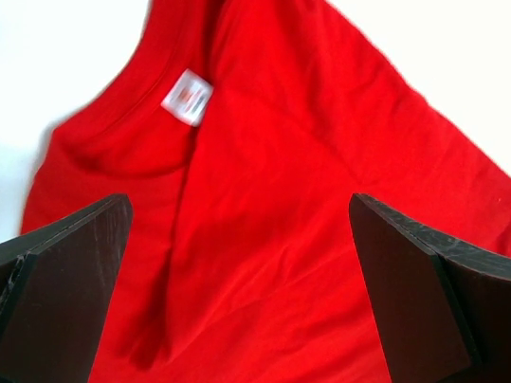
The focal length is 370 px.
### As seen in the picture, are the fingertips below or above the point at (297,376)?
Above.

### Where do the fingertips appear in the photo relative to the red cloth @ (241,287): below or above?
Above.

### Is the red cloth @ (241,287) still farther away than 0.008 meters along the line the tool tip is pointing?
Yes.

